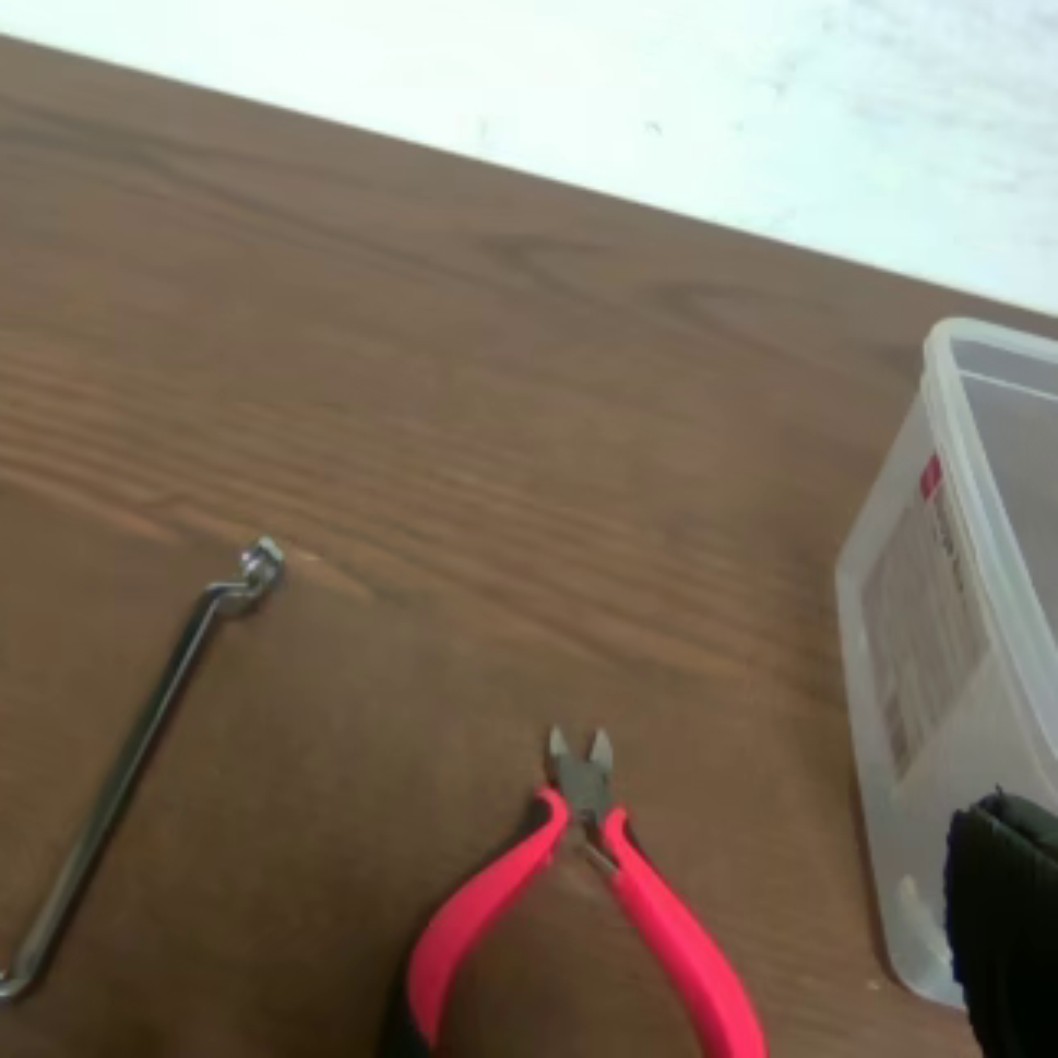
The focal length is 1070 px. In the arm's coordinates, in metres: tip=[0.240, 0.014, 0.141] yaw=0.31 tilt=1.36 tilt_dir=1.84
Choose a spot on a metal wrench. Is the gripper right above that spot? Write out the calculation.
Metal wrench: at (132, 764)
Going straight down, the gripper lands: below the image
Error right in the image: about -0.047 m
Error up in the image: about 0.112 m
Image right, in the arm's axes = (cos(yaw), sin(yaw)) = (cos(0.31), sin(0.31)) = (0.952, 0.305)
Image up, in the arm's axes = (-sin(yaw), cos(yaw)) = (-0.305, 0.952)
Move = error right * image right + error up * image up = -0.047 * (0.952, 0.305) + 0.112 * (-0.305, 0.952) = (-0.079, 0.092) m
New position = tip + move = (0.240, 0.014) + (-0.079, 0.092) = (0.161, 0.106) m
Length of the move = sqrt((-0.079)^2 + 0.092^2) = 0.121 m
Lined up (within 0.02 m)? 0.121 >= 0.02, so no
